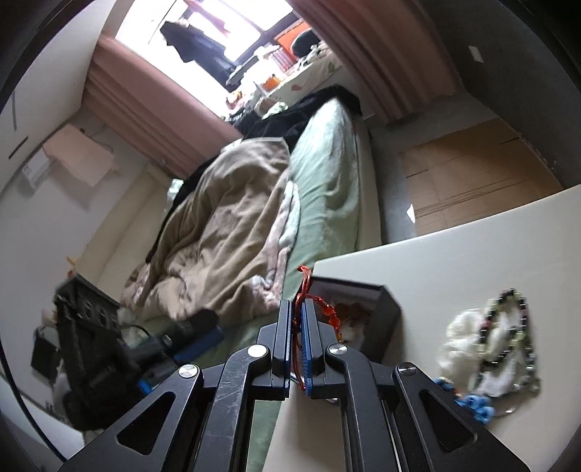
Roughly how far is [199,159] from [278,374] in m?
2.128

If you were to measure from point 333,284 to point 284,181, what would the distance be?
0.385 metres

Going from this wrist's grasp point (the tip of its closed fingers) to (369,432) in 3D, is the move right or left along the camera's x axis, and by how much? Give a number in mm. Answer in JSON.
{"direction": "right", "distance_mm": 18}

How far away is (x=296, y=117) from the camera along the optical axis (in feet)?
2.948

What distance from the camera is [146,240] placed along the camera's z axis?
1.735m

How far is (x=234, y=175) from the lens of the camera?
1.858 ft

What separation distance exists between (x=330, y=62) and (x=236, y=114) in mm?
1097

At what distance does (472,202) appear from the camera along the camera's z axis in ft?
1.981

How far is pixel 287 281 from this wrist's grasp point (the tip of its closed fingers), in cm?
24.7

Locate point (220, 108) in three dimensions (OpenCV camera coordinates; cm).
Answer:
(-77.9, -151.4, 196.5)

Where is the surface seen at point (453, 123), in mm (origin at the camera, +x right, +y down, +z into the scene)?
(868, -681, 837)

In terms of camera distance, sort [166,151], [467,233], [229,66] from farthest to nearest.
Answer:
[166,151]
[229,66]
[467,233]

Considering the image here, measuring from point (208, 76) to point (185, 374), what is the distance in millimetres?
2605

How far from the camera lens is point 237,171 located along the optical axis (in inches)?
22.26

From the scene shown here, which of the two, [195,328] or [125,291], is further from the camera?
[125,291]

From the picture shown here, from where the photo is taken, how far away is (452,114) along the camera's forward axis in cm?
86.4

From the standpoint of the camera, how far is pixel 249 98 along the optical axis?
1.808 meters

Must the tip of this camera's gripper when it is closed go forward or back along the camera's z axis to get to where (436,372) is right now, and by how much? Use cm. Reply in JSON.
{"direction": "forward", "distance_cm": 1.9}

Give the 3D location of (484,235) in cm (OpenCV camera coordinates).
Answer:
(20.9, -1.5, 17.7)

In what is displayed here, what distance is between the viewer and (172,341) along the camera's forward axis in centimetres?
11.3

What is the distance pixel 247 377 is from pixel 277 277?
31.9 cm

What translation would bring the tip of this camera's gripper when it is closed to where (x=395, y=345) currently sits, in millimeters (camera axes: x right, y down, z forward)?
(102, 61, 64)

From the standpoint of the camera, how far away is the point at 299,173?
60.8cm

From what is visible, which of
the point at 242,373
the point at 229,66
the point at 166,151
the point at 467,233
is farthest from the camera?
the point at 166,151

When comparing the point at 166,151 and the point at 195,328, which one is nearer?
the point at 195,328

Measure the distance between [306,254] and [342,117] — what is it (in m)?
0.722

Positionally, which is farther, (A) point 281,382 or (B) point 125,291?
(B) point 125,291
